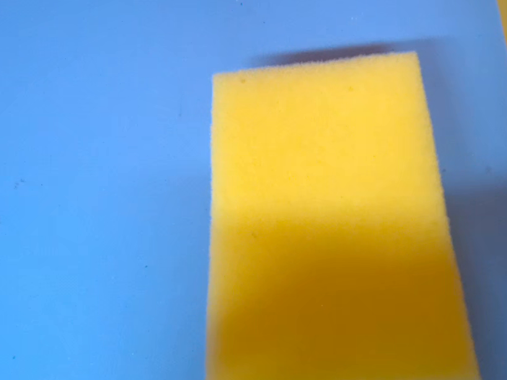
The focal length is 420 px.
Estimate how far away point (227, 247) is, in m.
0.122
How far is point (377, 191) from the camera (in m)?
0.125
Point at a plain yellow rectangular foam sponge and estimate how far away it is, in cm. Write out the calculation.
Location: (335, 281)
Edge pixels: (210, 238), (447, 218)
Size in pixels = √((447 - 210)² + (238 - 218)²) = 238 px
Physical size ≈ 6.9 cm
Distance = focal length · physical size / size in pixels = 420 · 6.9 / 238 = 12.2 cm
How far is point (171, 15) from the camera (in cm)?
19.4
